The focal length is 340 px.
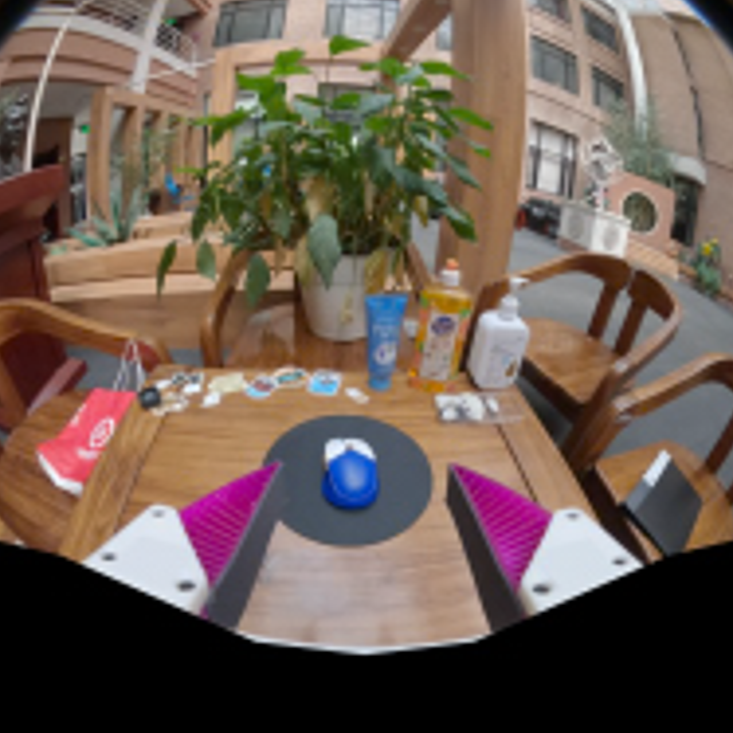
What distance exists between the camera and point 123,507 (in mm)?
313

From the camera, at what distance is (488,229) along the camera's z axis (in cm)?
146.6

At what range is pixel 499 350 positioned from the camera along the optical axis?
539 millimetres

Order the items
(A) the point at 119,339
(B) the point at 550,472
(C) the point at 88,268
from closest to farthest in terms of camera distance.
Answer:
(B) the point at 550,472, (A) the point at 119,339, (C) the point at 88,268

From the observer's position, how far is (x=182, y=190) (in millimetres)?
4982

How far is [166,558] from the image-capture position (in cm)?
7.3

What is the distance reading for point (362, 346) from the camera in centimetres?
100.8

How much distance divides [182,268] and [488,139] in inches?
72.03

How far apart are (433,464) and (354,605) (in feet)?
0.719

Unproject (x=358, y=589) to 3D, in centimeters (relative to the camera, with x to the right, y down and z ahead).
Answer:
(-0.7, 22.2, 28.6)

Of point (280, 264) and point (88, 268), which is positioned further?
point (88, 268)

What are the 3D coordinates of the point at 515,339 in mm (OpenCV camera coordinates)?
(246, -43, 529)

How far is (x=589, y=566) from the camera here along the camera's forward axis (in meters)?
0.066

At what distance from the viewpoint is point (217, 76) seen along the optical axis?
2.797m

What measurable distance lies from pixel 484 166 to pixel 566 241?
4.754 metres

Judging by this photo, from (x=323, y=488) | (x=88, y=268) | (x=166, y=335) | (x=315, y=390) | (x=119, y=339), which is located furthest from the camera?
(x=88, y=268)

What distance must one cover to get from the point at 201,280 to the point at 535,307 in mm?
2445

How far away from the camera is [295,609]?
10.23 inches

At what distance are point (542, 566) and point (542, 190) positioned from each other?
8264 millimetres

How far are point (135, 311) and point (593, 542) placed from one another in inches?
74.39

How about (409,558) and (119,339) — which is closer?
(409,558)

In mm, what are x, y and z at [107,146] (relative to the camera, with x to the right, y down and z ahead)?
(-3832, -3127, 3041)
